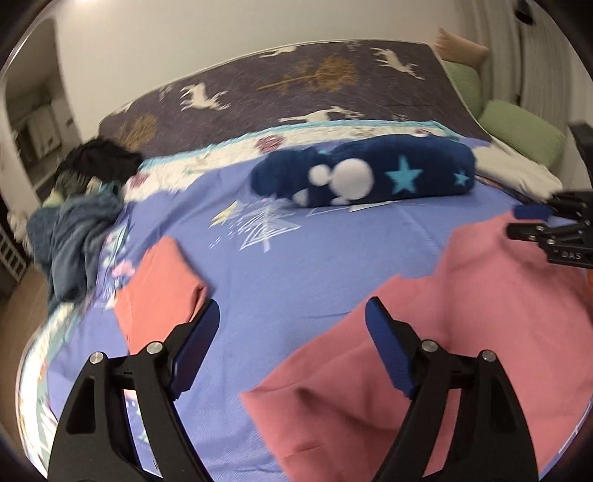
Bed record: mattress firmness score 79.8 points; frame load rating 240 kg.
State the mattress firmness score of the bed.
79.8 points
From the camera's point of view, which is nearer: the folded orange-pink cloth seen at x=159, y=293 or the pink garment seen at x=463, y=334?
the pink garment
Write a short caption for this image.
Black robotic grippers reach over a bed strewn with pink cloths and piled clothes.
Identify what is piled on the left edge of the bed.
It is a heap of dark and grey-blue clothes or fabric.
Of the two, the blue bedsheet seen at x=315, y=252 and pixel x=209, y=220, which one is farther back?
pixel x=209, y=220
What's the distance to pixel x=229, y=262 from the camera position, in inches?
12 inches
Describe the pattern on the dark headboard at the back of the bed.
White running animals and golden-brown trees
